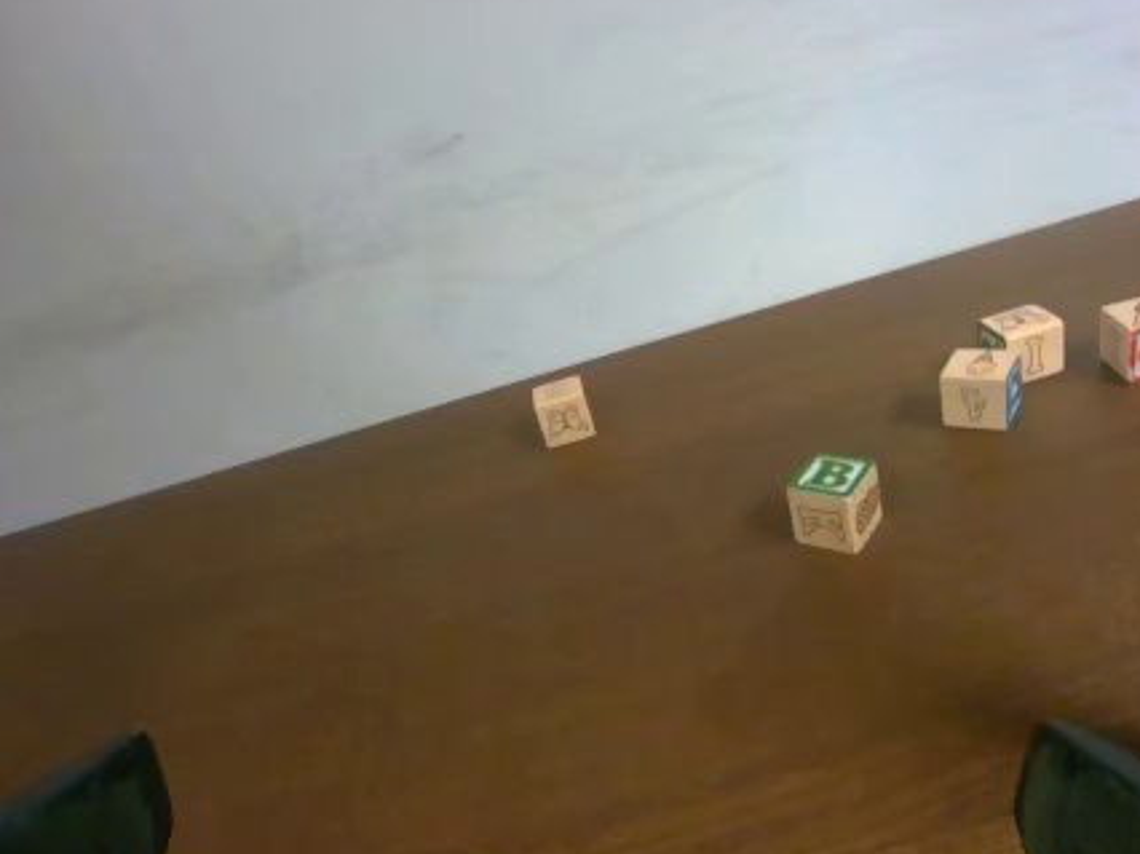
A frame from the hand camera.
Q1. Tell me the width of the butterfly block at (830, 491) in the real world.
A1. 3.9 centimetres.

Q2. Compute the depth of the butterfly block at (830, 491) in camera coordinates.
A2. 37.1 centimetres.

